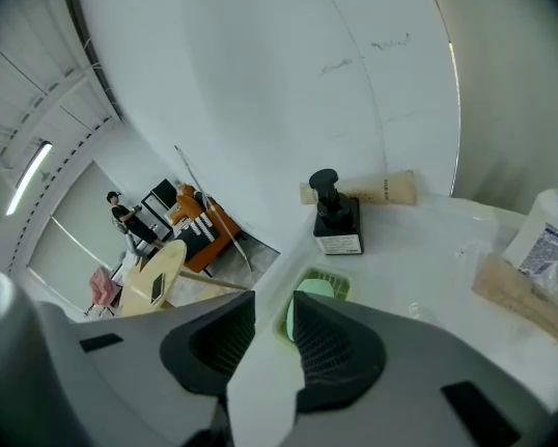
distance the point at (341, 145) and the point at (251, 274)
Answer in millimetres.
1390 millimeters
I need to know if the point at (352, 172) is closer than 500 millimeters to the camera. Return a boolean.
True
Tell me the distance between the point at (222, 219) and the point at (264, 253). Answer in millimetres.
540 millimeters
Which is the closer of the two, the point at (276, 106) or the point at (197, 93)?
The point at (276, 106)
